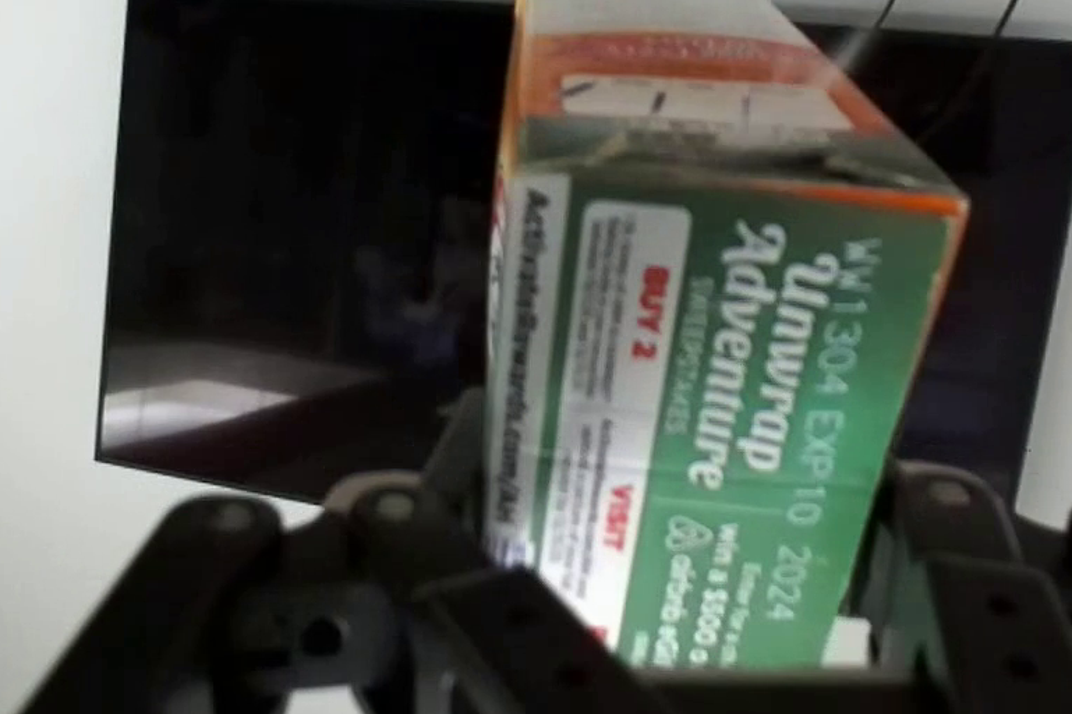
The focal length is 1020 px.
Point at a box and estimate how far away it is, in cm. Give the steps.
Position in the image: (731, 221)
Edge pixels: (491, 307), (920, 350)
Apparent span = sqrt((920 - 491)^2 + (350 - 307)^2) = 431 px
Actual span: about 4.9 cm
Distance from the camera = focal length * actual span / apparent span = 1020 * 4.9 / 431 = 11.6 cm
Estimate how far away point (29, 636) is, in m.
1.814
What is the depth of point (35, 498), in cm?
175.5
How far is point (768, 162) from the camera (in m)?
0.112
